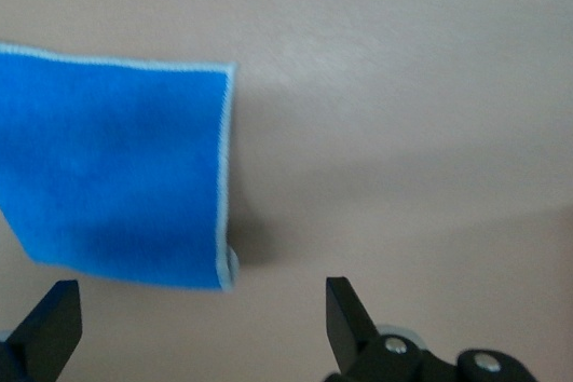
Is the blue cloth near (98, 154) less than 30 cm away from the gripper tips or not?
Yep
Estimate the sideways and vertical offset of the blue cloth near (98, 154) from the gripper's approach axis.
Left: 7.1 cm; up: 3.5 cm
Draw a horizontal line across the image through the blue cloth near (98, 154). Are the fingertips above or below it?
Below
